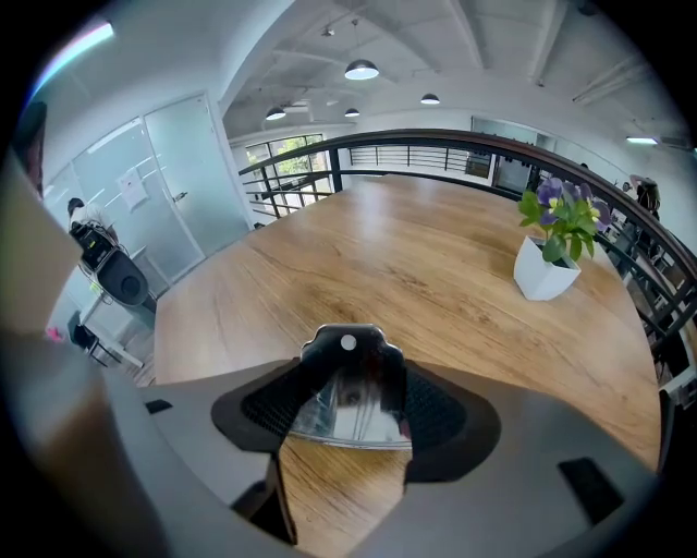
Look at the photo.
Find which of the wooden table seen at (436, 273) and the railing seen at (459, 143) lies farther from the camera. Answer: railing
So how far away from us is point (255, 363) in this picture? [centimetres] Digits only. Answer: 15.2
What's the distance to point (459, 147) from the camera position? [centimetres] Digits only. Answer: 54.6
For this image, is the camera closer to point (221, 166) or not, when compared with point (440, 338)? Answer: No.
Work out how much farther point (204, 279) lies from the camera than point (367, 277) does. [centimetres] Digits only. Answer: 5.6
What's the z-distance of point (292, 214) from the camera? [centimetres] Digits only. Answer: 45.8
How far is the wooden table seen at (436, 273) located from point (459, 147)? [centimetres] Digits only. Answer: 78.1
